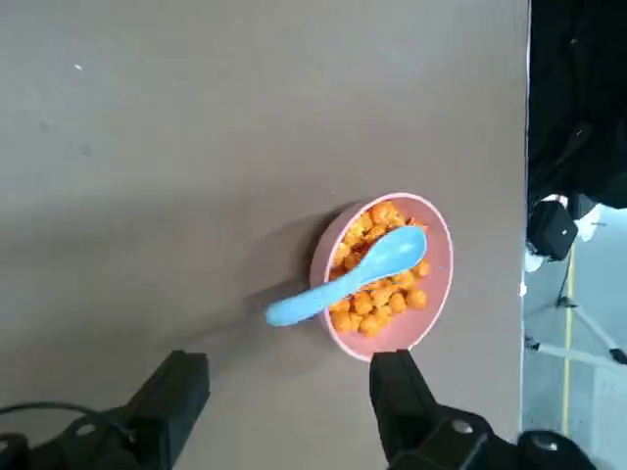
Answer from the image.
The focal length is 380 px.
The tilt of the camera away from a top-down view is 35°.
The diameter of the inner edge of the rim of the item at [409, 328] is 0.13 m.
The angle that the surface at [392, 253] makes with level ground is 8°.
